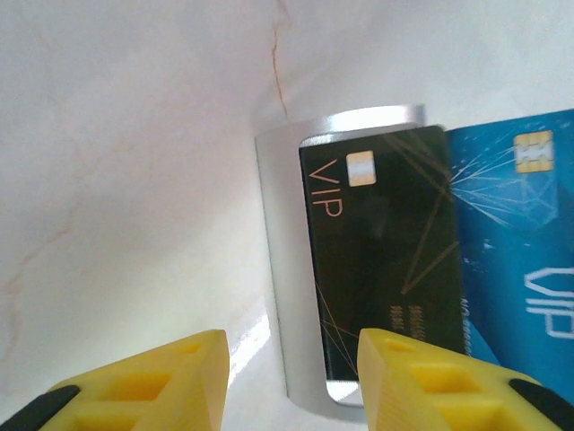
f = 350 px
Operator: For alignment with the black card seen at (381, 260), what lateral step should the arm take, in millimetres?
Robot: right: 29
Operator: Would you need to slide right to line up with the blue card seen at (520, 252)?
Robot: Yes
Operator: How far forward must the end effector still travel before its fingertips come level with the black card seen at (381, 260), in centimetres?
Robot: 3.0
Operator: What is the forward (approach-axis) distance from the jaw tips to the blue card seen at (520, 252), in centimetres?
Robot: 2.0
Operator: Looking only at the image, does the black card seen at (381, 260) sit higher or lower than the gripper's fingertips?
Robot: Higher
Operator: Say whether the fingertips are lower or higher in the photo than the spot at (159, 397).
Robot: Higher
